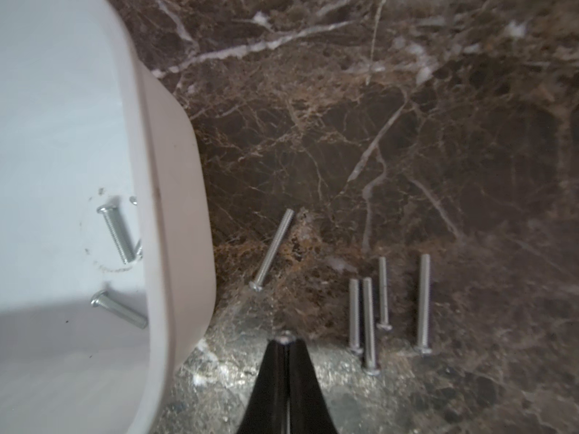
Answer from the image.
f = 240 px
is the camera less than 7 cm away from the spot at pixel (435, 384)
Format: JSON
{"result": false}

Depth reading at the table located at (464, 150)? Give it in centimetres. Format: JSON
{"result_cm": 12.1}

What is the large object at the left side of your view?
A white plastic container

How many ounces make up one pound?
16 ounces

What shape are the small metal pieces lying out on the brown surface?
They are long, thin, straight rods, each with a slightly wider head at one end.

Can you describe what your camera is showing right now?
I see several metal screws or bolts scattered on a brown marble-patterned surface beside a white container holding a few more, with a dark gripper tip at the bottom.

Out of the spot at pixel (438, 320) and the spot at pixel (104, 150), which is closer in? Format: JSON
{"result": "spot at pixel (438, 320)"}

